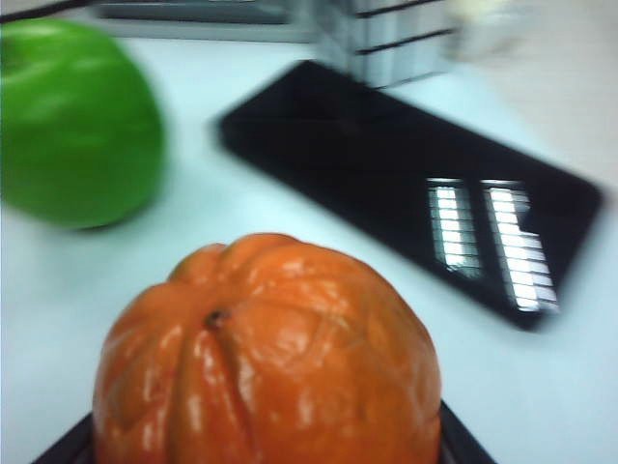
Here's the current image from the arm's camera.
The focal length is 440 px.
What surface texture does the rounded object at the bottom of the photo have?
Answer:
Ribbed, with shallow grooves
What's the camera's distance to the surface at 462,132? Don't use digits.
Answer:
twenty centimetres
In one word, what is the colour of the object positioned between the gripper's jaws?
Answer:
Orange
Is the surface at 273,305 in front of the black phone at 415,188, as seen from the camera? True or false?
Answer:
true
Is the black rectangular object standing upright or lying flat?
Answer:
Lying flat
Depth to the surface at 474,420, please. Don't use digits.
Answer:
fourteen centimetres
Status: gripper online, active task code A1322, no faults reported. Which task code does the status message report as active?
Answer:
The active task code is A1322.
